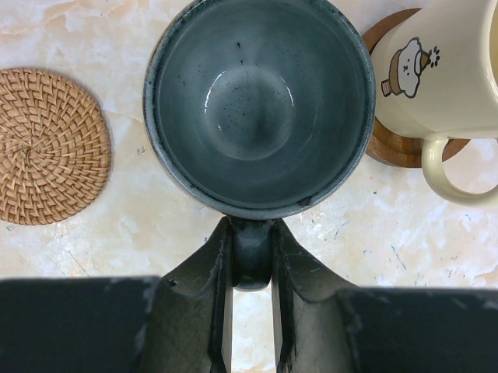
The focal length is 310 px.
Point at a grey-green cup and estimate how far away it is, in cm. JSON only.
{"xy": [257, 101], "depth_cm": 12.9}
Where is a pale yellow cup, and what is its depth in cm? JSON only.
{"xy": [443, 70], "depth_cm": 13.7}
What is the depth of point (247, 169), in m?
0.128
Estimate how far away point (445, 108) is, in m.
0.149
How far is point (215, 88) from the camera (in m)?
0.125
